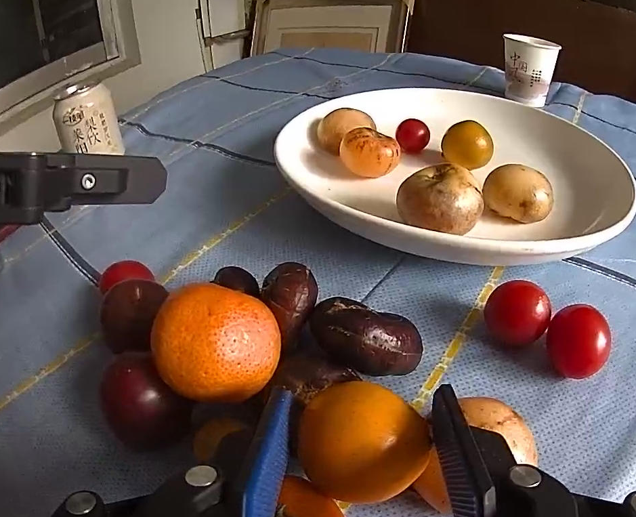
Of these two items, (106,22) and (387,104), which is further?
(106,22)

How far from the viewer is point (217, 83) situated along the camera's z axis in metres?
0.557

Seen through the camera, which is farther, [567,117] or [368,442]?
[567,117]

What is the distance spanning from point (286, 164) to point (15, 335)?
0.201 metres

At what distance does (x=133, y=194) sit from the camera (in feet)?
0.495

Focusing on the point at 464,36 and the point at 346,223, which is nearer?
the point at 346,223

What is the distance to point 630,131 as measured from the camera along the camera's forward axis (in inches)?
15.28

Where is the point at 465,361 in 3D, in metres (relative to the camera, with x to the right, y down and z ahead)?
(0.065, 0.045, 0.172)

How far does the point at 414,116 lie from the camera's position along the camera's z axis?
1.186ft

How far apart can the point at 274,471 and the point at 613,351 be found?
0.563 feet

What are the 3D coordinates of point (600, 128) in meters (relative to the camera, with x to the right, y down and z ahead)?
(0.323, -0.161, 0.389)

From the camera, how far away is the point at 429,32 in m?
1.196

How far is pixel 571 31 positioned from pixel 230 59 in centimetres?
126.5

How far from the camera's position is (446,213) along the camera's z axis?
0.654 feet

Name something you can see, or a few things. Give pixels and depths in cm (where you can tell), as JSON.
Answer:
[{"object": "white plate", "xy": [598, 231]}, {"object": "pale fruit", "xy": [503, 424]}, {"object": "smooth orange fruit", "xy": [364, 451], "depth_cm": 9.9}, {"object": "large tangerine", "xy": [215, 343], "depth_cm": 12.5}]

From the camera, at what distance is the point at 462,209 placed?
0.199 m

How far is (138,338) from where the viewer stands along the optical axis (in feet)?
0.557

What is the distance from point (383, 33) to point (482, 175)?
1.180m
